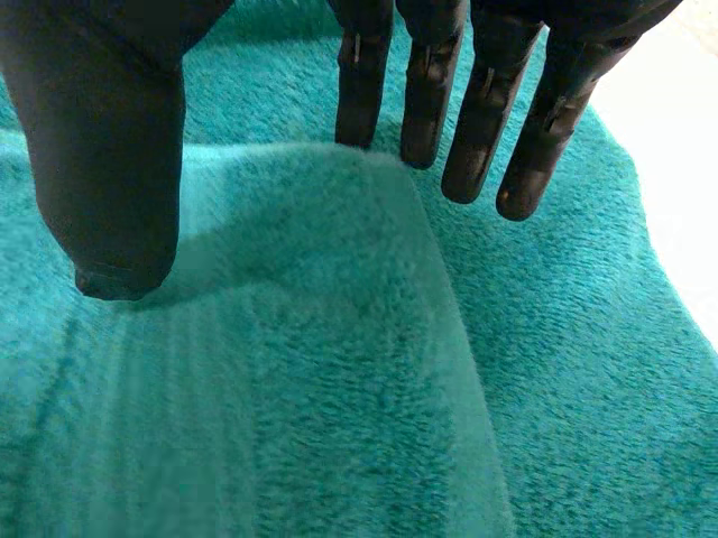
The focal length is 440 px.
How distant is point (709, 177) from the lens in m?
0.304

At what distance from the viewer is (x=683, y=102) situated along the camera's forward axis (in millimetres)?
372

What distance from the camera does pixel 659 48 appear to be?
17.23 inches

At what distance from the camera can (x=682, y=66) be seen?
429mm

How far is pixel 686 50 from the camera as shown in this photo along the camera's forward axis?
0.466 metres

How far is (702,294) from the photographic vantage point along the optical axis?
23.1 cm

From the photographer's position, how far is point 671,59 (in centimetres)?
43.0

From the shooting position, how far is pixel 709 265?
0.248m
